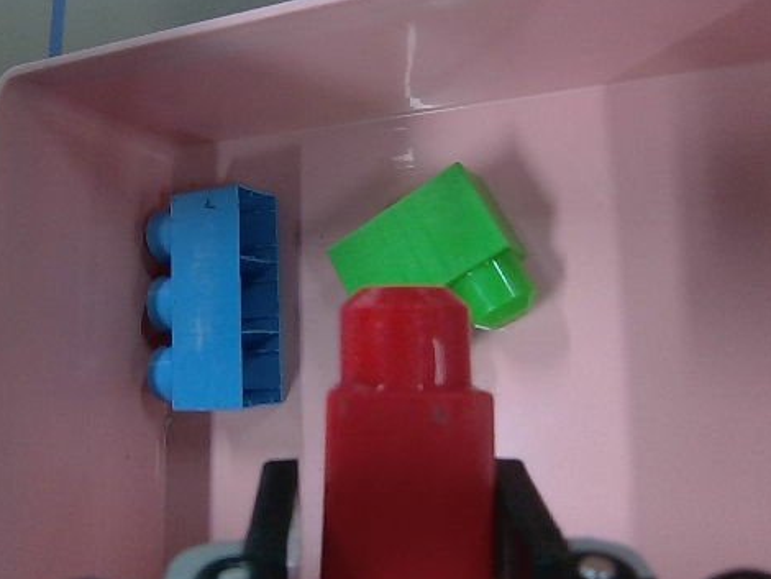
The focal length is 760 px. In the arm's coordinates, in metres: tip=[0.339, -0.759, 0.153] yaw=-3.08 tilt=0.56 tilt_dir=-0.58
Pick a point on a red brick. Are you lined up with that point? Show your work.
Red brick: at (406, 442)
Going straight down, the gripper lands at: (390, 504)
Error right in the image ≈ 0.013 m
Error up in the image ≈ 0.014 m
Image right, in the arm's axes = (cos(yaw), sin(yaw)) = (cos(-3.08), sin(-3.08)) = (-0.998, -0.062)
Image up, in the arm's axes = (-sin(yaw), cos(yaw)) = (0.062, -0.998)
Move = error right × image right + error up × image up = 0.013 × (-0.998, -0.062) + 0.014 × (0.062, -0.998) = (-0.012, -0.015) m
Target = tip + move = (0.339, -0.759) + (-0.012, -0.015) = (0.327, -0.774) m
Distance to move = √((-0.012)² + (-0.015)²) = 0.019 m
Lined up (within 0.02 m)? 0.019 < 0.02, so yes
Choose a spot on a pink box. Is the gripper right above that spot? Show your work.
Pink box: at (596, 17)
Going straight down, the gripper lands at: (390, 504)
Error right in the image ≈ 0.042 m
Error up in the image ≈ 0.139 m
Image right, in the arm's axes = (cos(yaw), sin(yaw)) = (cos(-3.08), sin(-3.08)) = (-0.998, -0.062)
Image up, in the arm's axes = (-sin(yaw), cos(yaw)) = (0.062, -0.998)
Move = error right × image right + error up × image up = 0.042 × (-0.998, -0.062) + 0.139 × (0.062, -0.998) = (-0.033, -0.141) m
Target = tip + move = (0.339, -0.759) + (-0.033, -0.141) = (0.306, -0.900) m
Distance to move = √((-0.033)² + (-0.141)²) = 0.145 m
Lined up (within 0.02 m)? 0.145 ≥ 0.02, so no
